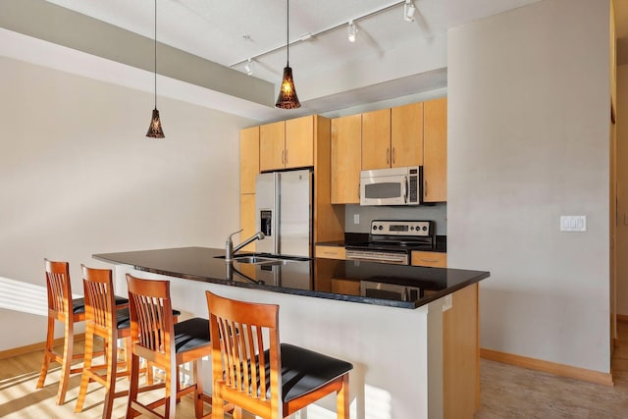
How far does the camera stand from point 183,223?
462cm

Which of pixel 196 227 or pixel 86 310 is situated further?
pixel 196 227

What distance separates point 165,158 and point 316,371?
3.57 metres

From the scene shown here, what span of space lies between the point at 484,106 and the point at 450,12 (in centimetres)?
79

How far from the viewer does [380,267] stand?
2256mm

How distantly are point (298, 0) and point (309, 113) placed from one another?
86.1 inches

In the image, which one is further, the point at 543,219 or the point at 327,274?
the point at 543,219

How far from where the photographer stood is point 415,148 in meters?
3.92

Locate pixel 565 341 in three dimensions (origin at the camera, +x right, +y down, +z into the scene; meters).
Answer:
(1.81, 0.95, 2.88)

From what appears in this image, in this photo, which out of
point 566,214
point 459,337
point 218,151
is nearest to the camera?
point 459,337

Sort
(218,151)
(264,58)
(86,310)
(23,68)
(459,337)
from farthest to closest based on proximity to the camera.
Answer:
(218,151) > (264,58) > (23,68) > (86,310) > (459,337)

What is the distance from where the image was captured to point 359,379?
1.77 metres

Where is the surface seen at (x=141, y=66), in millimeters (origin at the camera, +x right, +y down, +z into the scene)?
(-1570, -1306, 3646)

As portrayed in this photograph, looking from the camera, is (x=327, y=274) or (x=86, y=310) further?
(x=86, y=310)

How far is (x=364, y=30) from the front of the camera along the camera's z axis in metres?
3.56

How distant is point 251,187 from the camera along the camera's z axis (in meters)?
5.11

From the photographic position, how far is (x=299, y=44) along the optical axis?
3836mm

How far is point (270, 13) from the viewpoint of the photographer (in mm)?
3244

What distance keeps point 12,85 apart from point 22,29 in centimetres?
66

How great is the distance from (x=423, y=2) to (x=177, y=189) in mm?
3138

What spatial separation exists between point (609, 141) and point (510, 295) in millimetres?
1297

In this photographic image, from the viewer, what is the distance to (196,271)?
84.9 inches

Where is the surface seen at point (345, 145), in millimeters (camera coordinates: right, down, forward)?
(358, -715, 4484)
